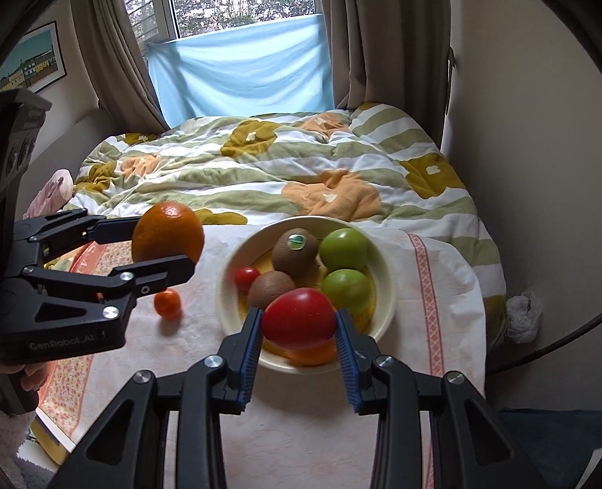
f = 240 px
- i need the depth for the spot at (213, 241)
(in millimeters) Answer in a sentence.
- In this image, the depth of the spot at (213, 241) is roughly 351 mm.
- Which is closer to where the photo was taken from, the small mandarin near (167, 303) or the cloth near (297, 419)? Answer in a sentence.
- Looking at the small mandarin near (167, 303) and the cloth near (297, 419), the camera sits closer to the cloth.
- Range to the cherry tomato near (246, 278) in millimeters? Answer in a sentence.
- The picture puts the cherry tomato near (246, 278) at a depth of 266 mm.
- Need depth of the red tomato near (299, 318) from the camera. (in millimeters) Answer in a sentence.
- The scene depth at the red tomato near (299, 318) is 101 mm.
